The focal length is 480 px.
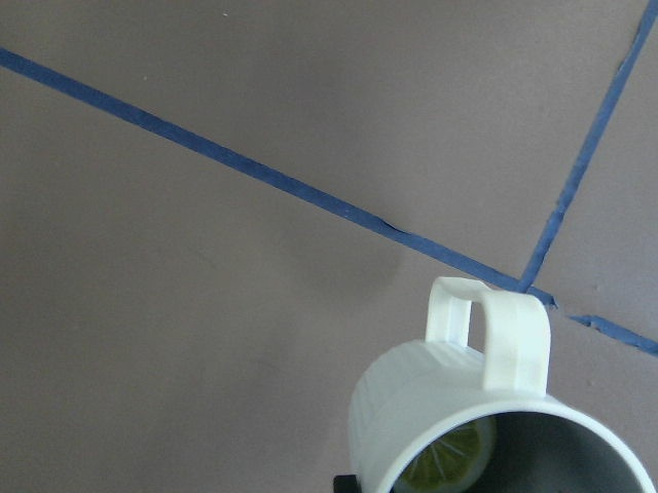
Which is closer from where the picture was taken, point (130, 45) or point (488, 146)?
point (130, 45)

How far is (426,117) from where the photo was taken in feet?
1.01

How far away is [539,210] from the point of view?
323 mm

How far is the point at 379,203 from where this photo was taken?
311 millimetres

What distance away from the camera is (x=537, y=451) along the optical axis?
18.8 centimetres

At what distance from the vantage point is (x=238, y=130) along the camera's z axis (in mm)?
296

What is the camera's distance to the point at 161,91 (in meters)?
0.29

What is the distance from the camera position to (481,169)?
12.44 inches

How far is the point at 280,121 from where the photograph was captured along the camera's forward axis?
0.30m

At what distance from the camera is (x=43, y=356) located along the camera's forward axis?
0.981ft

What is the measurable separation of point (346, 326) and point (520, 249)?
0.424ft

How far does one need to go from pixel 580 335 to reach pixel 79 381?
0.34 meters

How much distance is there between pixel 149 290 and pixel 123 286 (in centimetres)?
1.6

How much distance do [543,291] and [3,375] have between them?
35.6 cm

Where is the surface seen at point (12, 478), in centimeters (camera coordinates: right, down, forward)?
(-20.4, 14.7, 30.5)

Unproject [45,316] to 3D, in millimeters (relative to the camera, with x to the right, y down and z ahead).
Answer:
(-176, 42, 296)

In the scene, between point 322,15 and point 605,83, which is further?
point 605,83

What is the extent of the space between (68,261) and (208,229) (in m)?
0.09

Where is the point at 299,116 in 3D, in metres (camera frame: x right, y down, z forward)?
(-0.019, -0.083, 0.299)

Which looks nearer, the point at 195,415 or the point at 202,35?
the point at 202,35

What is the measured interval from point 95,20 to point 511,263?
0.992 feet
